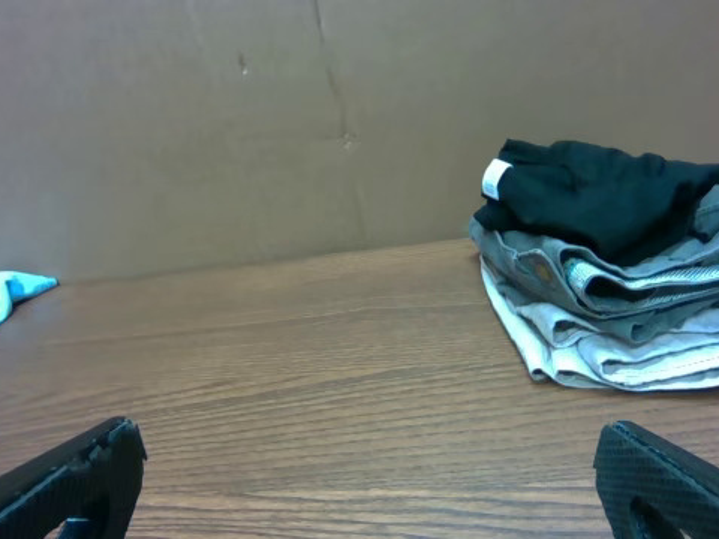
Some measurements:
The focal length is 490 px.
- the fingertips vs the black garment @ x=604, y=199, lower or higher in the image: lower
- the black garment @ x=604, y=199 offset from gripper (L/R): 7 inches right
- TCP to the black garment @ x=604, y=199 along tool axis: 11 inches
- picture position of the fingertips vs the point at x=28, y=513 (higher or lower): higher
